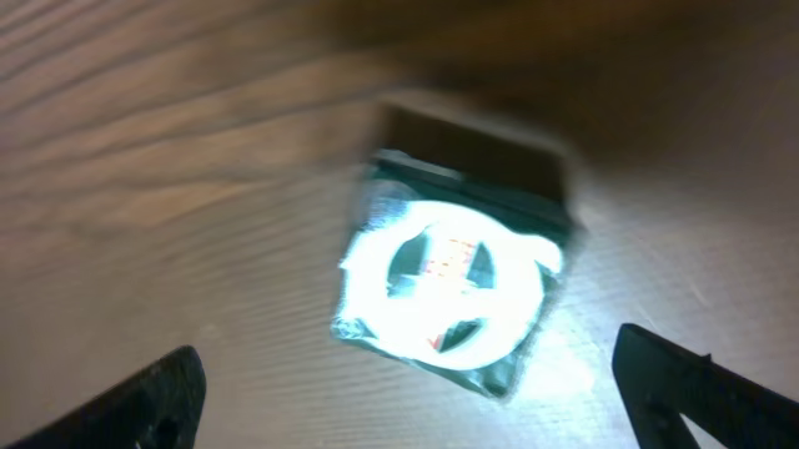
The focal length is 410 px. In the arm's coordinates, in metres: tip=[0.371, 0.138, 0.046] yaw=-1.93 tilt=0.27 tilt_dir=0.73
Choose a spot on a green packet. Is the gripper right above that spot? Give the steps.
Green packet: at (451, 266)
Where the gripper would land: (421, 306)
Gap right in the image ≈ 0.008 m
Gap up in the image ≈ 0.014 m
Image right, in the arm's axes = (cos(yaw), sin(yaw)) = (cos(-1.93), sin(-1.93)) = (-0.352, -0.936)
Image up, in the arm's axes = (-sin(yaw), cos(yaw)) = (0.936, -0.352)
Move = gap right × image right + gap up × image up = 0.008 × (-0.352, -0.936) + 0.014 × (0.936, -0.352) = (0.010, -0.012) m
New position = tip + move = (0.371, 0.138) + (0.010, -0.012) = (0.381, 0.126) m
Length of the move = √(0.010² + (-0.012)²) = 0.016 m
Lined up (within 0.02 m)? 0.016 < 0.02, so yes
